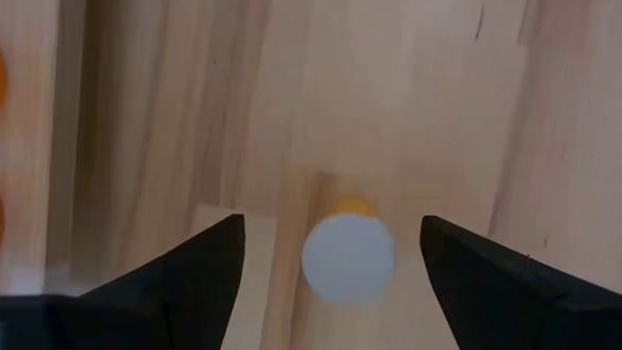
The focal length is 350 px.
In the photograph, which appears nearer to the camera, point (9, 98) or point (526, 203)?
point (9, 98)

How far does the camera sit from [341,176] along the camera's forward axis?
0.160 metres

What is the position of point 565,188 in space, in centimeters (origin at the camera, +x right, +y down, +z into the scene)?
(11.0, 0.6, 14.9)

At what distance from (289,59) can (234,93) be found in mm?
31

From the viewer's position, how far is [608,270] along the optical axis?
14.9cm

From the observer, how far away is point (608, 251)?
5.84 inches

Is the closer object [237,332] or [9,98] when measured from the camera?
[9,98]

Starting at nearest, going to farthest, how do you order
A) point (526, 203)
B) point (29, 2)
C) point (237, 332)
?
point (29, 2) < point (526, 203) < point (237, 332)

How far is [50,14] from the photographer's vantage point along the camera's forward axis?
0.127 metres

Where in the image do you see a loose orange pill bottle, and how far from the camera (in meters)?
[350,258], 0.103 meters

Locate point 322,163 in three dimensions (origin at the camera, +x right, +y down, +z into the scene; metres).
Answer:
(0.005, -0.005, 0.161)

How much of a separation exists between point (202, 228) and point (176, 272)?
10.9cm

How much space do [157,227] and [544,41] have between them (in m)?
0.198

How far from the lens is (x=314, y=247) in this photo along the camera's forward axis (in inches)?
4.10

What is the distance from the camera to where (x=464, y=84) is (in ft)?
0.493

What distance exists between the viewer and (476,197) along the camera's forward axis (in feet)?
0.504

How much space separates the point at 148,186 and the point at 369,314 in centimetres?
12.6

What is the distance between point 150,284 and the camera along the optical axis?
2.42 inches
